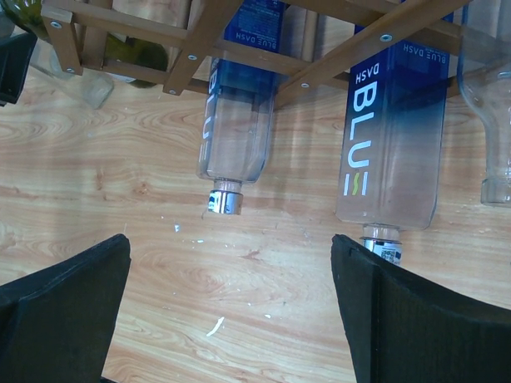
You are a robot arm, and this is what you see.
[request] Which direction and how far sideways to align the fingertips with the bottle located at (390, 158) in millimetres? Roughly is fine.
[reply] 118 millimeters right
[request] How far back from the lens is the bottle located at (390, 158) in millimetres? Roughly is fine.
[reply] approx. 272 millimeters
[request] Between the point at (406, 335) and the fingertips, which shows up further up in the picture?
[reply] the fingertips
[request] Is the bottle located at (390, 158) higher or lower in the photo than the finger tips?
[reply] higher
